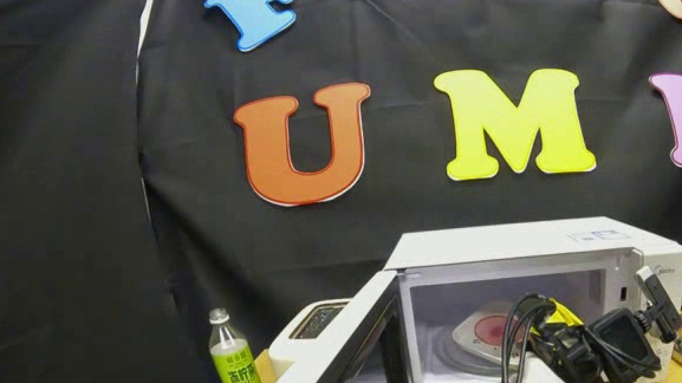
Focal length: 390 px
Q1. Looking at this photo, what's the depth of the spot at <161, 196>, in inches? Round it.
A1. 33 in

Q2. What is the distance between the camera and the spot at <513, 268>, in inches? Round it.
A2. 16 in

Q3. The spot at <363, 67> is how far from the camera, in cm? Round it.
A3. 82 cm

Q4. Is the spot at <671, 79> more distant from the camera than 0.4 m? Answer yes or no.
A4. yes

